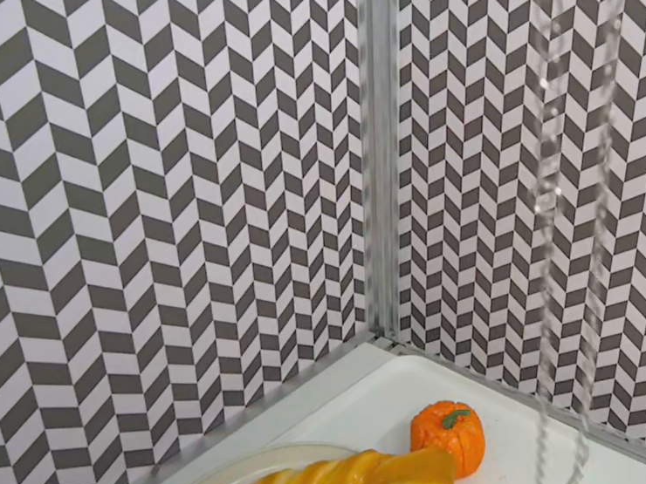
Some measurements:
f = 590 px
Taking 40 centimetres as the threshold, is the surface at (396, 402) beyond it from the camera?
Yes
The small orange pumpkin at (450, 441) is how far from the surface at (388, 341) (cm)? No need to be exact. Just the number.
25
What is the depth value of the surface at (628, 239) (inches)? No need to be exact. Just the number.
21
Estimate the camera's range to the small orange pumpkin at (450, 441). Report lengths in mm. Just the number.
521
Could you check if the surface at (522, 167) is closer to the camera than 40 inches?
Yes
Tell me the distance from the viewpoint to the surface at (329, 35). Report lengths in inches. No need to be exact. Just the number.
25
